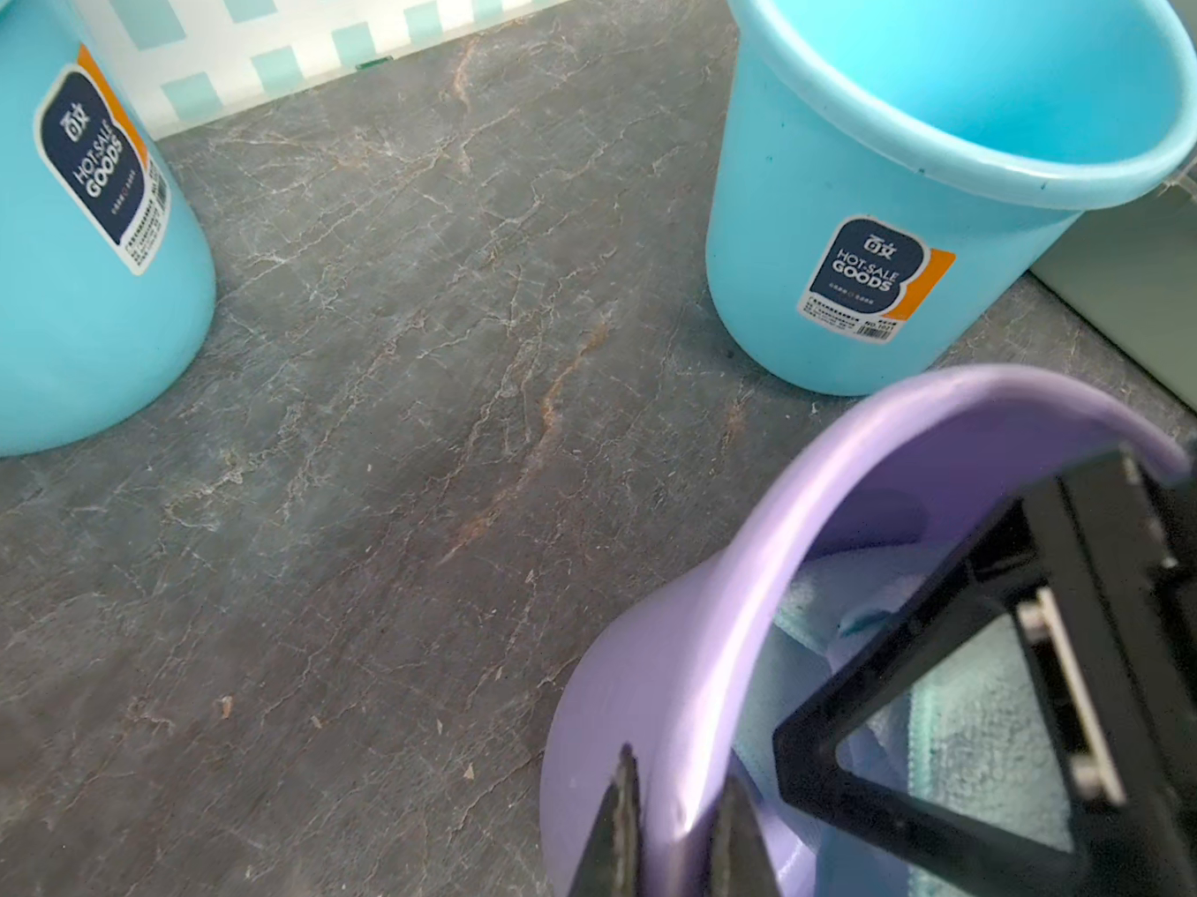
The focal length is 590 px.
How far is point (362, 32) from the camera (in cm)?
45.2
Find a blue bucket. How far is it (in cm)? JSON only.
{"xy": [987, 96], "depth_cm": 33.0}
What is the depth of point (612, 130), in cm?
45.7
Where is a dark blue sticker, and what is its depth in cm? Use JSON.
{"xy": [875, 257], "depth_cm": 26.8}
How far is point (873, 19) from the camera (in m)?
0.321
